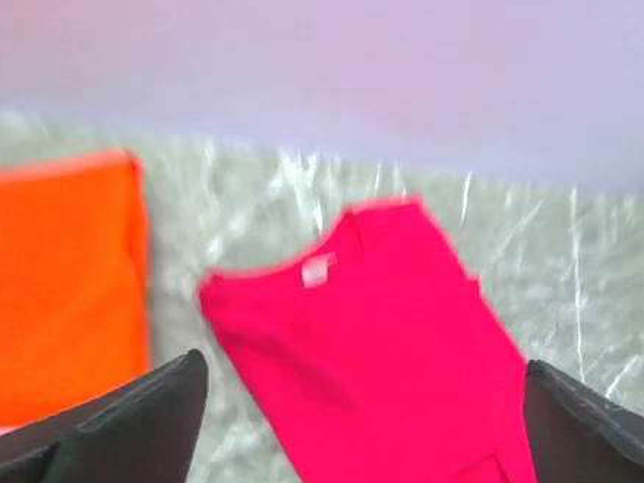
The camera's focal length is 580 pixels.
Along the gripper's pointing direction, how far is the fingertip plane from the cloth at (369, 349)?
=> 0.213 metres forward.
